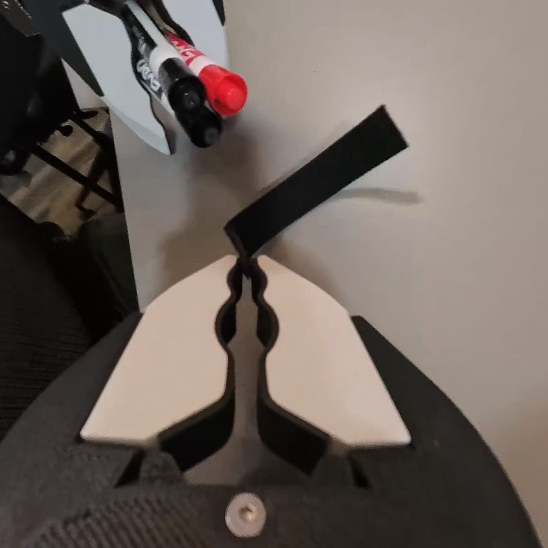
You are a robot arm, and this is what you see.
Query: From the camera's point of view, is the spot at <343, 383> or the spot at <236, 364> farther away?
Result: the spot at <236, 364>
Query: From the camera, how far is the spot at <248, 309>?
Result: 17.9 cm
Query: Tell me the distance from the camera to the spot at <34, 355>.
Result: 22.6 cm
